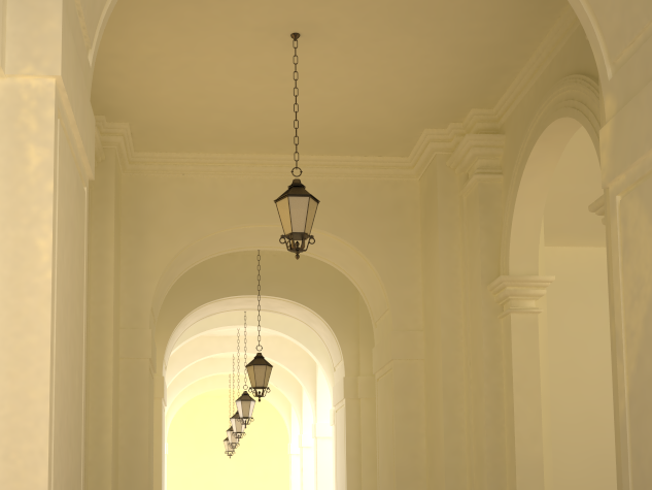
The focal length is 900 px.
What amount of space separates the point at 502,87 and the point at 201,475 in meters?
29.6

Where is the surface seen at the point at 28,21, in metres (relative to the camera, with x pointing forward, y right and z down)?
(4.89, -1.55, -1.15)

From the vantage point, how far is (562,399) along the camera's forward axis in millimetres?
18249

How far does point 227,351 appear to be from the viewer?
87.7 feet

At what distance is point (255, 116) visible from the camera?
41.3 feet

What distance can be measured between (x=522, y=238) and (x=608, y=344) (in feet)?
26.3

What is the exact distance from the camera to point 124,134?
12686 mm

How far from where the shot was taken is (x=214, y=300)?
58.8 ft

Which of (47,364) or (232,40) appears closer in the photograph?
(47,364)

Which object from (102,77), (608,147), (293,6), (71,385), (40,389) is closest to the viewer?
(40,389)

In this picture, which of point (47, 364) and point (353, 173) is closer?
point (47, 364)

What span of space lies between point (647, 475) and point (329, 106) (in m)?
7.66

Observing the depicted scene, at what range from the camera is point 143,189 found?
13.6 meters

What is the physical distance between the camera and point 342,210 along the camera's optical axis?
45.8 feet

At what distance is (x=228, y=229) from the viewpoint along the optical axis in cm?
1383

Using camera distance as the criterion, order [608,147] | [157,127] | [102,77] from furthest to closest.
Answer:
[157,127]
[102,77]
[608,147]

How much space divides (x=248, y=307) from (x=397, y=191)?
5965mm

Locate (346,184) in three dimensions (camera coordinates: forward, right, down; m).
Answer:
(14.08, 0.30, -0.89)

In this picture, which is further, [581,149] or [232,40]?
[581,149]

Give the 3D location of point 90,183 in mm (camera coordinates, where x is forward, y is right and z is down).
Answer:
(12087, -3113, -815)

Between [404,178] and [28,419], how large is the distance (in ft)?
34.1

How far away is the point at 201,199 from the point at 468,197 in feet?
12.7

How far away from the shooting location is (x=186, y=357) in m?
26.5
